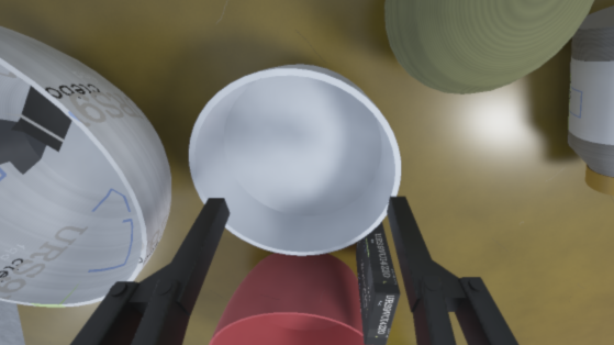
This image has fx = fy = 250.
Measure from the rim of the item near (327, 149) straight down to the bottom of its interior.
0.035 m
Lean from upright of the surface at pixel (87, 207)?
43 degrees
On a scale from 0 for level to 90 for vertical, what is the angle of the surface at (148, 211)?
87 degrees
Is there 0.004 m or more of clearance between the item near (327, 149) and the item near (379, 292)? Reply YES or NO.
YES
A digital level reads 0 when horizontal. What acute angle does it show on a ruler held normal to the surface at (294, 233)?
3 degrees
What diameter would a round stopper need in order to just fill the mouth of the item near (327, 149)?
0.110 m
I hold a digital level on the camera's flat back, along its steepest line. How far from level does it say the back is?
29 degrees
